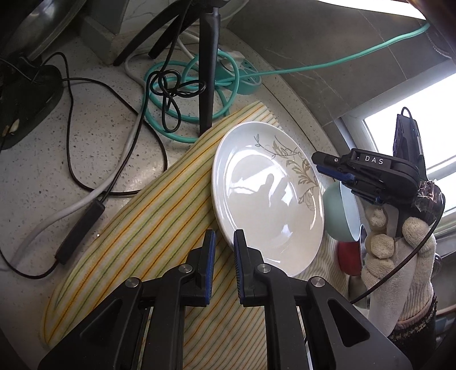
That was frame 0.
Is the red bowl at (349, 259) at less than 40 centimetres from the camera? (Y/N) Y.
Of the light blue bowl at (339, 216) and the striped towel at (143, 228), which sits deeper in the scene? light blue bowl
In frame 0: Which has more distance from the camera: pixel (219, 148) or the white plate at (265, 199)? white plate at (265, 199)
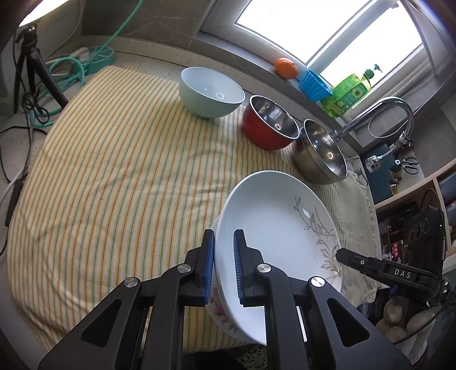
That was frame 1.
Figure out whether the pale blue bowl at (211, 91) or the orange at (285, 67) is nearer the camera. pale blue bowl
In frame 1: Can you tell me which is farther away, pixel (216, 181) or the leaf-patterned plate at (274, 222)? pixel (216, 181)
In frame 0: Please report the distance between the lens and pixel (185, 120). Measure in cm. 21.1
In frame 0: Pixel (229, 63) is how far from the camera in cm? 24.3
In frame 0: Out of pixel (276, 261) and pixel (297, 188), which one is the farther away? pixel (297, 188)
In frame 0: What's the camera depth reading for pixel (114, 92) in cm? 16.7
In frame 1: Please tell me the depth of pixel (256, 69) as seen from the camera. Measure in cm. 39.6
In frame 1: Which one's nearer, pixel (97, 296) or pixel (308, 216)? pixel (97, 296)
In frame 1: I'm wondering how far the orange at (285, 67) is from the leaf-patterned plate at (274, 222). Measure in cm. 44.3
